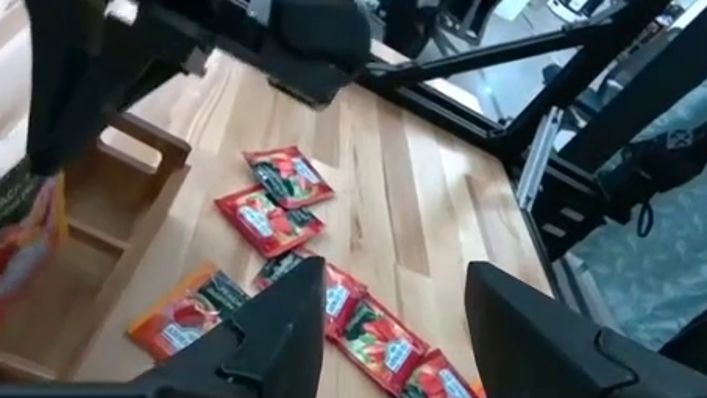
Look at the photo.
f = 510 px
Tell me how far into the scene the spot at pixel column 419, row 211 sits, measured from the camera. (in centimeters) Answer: Close to 54.4 centimeters.
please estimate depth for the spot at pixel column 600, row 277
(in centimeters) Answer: Approximately 256.3 centimeters.
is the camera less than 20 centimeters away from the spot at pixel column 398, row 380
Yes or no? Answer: No
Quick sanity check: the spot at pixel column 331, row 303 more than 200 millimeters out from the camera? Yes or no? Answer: Yes
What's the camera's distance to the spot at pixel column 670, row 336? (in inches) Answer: Close to 88.2 inches.
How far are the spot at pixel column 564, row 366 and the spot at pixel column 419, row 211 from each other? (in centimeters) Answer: Around 47.9 centimeters, point to point.
